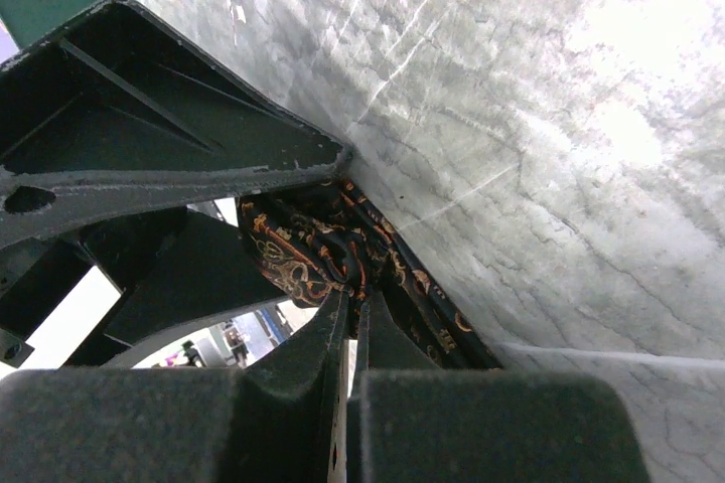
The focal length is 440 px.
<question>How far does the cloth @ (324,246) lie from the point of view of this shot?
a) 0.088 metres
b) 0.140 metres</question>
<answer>b</answer>
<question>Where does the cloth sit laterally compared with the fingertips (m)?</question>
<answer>0.011 metres to the left</answer>
